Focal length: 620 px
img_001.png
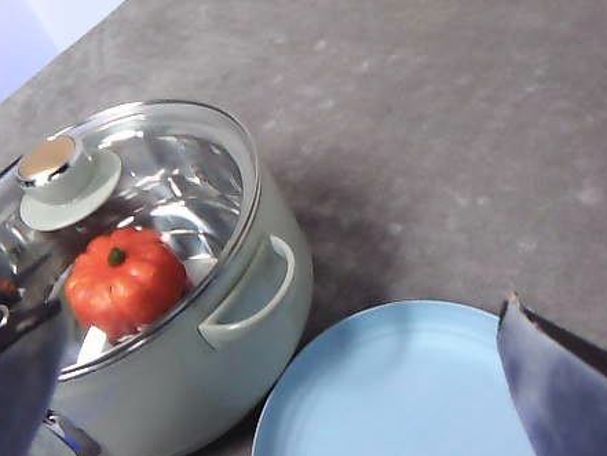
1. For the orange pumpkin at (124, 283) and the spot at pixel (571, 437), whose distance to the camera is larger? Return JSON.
{"value": "orange pumpkin at (124, 283)"}
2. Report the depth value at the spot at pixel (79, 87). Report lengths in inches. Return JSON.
{"value_in": 33.1}
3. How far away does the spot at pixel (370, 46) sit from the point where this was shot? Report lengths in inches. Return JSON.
{"value_in": 27.2}
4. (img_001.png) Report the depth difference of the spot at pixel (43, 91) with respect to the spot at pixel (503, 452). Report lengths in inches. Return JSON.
{"value_in": 19.5}
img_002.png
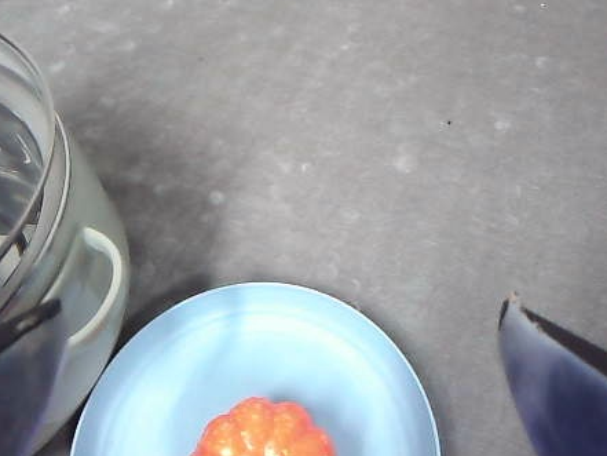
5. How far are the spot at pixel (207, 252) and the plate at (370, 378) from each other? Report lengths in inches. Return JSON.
{"value_in": 5.6}
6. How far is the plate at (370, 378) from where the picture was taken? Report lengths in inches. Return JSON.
{"value_in": 14.9}
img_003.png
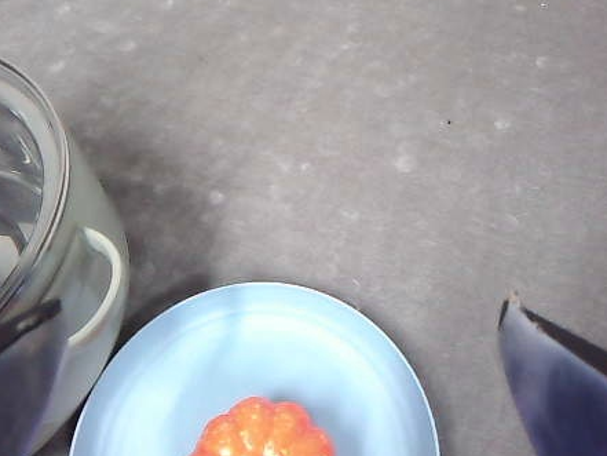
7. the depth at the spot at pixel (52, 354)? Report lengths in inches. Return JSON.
{"value_in": 4.7}
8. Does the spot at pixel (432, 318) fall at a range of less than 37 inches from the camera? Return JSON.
{"value": true}
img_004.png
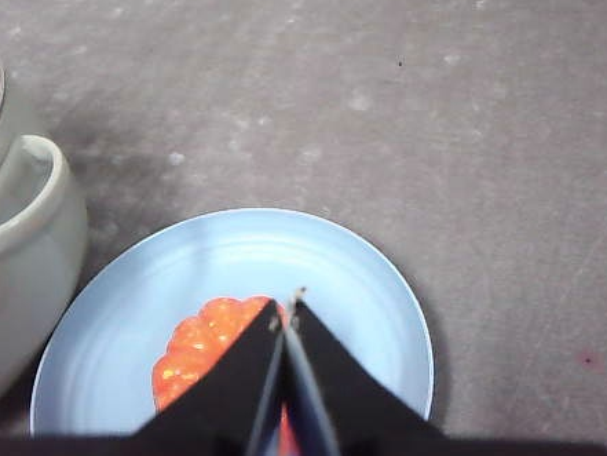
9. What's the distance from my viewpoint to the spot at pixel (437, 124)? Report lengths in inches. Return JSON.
{"value_in": 17.5}
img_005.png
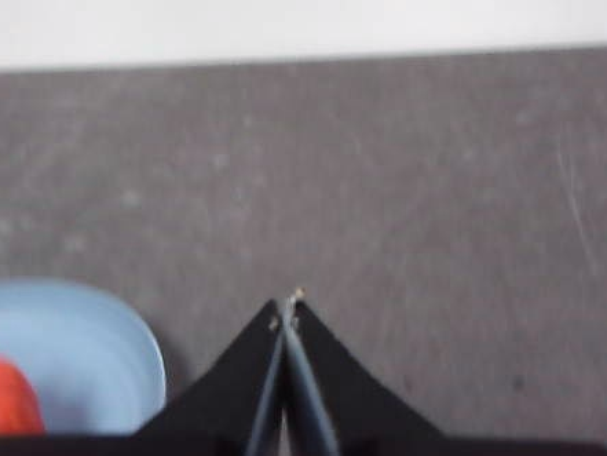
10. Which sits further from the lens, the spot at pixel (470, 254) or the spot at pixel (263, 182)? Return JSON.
{"value": "spot at pixel (263, 182)"}
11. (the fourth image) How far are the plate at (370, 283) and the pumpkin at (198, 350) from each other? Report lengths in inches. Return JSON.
{"value_in": 4.3}
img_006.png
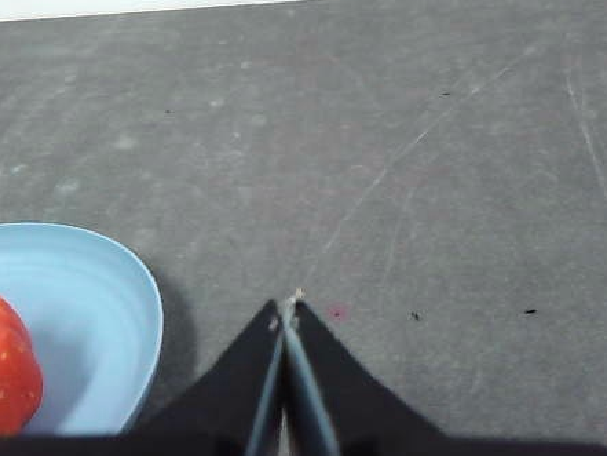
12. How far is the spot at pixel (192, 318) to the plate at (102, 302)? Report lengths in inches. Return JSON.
{"value_in": 1.8}
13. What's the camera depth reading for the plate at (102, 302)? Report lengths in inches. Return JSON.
{"value_in": 12.2}
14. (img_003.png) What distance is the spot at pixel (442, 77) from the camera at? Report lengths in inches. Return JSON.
{"value_in": 20.5}
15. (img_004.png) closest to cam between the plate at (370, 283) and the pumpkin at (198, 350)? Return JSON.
{"value": "pumpkin"}
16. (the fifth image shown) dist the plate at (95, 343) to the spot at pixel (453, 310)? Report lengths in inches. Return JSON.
{"value_in": 7.8}
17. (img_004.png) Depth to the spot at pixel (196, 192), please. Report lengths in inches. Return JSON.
{"value_in": 16.9}
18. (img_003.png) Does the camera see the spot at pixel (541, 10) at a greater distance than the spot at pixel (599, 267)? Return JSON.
{"value": true}
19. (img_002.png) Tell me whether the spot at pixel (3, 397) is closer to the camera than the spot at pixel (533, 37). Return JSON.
{"value": true}
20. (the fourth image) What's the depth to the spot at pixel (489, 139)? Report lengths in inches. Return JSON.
{"value_in": 16.9}
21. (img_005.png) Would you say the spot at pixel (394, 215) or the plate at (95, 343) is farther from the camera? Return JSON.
{"value": "spot at pixel (394, 215)"}
